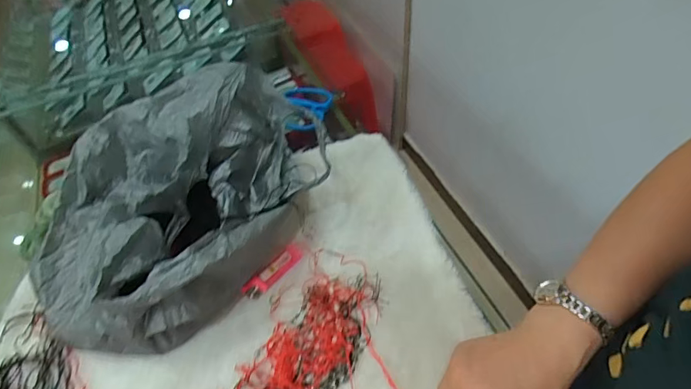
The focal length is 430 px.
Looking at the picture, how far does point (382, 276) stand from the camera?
480 mm

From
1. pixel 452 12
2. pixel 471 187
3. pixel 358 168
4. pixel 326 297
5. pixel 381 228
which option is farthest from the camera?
pixel 471 187

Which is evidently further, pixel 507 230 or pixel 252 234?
pixel 507 230

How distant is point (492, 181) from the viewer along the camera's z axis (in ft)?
4.459

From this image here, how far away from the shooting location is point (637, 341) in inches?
12.47

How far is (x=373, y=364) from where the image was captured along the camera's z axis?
1.402 feet

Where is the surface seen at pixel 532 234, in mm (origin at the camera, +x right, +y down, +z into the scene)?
(595, 128, 1369)

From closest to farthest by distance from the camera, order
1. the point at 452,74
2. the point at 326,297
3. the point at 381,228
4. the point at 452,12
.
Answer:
the point at 326,297, the point at 381,228, the point at 452,12, the point at 452,74

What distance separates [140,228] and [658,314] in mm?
428

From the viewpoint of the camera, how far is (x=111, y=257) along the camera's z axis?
1.203ft

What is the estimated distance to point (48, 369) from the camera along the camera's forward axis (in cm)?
44.2

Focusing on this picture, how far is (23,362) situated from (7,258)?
0.289 metres

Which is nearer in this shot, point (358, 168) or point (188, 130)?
point (188, 130)

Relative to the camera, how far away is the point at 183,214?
47.1 centimetres

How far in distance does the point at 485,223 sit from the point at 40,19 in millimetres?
1414

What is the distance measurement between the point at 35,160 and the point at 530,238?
4.350 feet

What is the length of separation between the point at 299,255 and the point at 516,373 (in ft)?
0.868

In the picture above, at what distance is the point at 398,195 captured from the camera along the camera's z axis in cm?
55.5

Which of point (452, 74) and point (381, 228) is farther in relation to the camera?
point (452, 74)

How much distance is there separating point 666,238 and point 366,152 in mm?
370

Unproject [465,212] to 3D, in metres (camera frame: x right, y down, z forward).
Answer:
(0.431, 0.064, 1.538)

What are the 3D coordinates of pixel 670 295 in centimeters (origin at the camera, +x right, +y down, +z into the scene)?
(23.7, 7.4, 31.3)

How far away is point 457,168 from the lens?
148.3 centimetres
